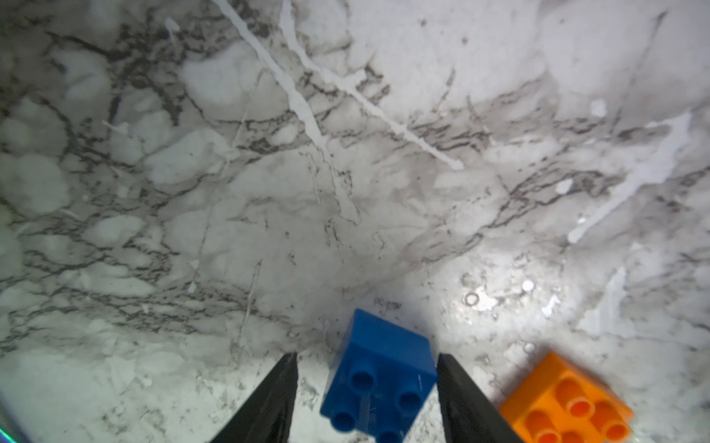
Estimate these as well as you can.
- the blue brick at 378,377 left-right offset (cm; use signs: + is right): 0.4
- depth at the blue brick at 378,377 (cm): 7.4
